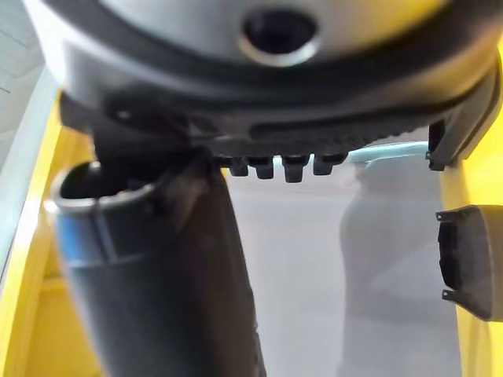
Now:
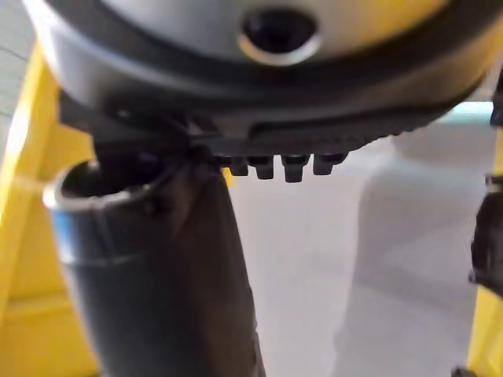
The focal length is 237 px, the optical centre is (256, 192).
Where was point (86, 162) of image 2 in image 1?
on the gripper
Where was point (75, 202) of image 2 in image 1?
on the gripper
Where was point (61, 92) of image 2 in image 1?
on the gripper
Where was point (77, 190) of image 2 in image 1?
on the gripper
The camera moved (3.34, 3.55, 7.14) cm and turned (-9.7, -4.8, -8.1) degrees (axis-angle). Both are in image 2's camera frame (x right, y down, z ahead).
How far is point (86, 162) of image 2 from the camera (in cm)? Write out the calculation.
In image 1: it moves with the camera, so can't triangulate
Depth by eye ≈ 5.6 cm
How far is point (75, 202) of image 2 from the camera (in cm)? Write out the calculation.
In image 1: it moves with the camera, so can't triangulate
Depth by eye ≈ 4.5 cm
